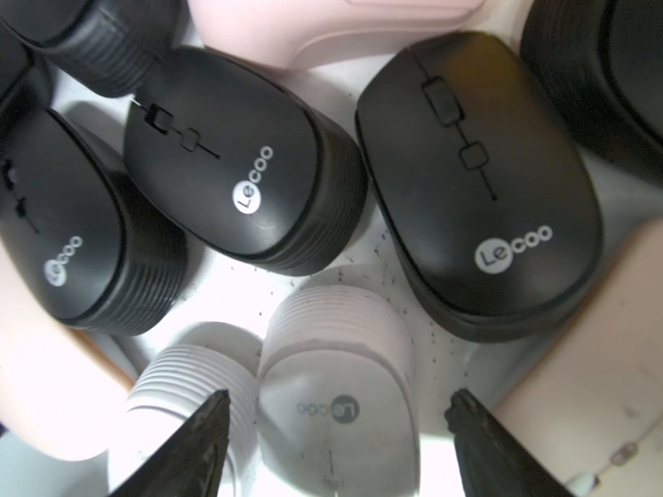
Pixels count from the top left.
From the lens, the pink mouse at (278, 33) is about 9.2 cm away.
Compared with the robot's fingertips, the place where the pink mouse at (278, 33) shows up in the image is higher.
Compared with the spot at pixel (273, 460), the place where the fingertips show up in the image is higher.
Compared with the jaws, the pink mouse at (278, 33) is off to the left.
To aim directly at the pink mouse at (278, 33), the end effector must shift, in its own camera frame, up.
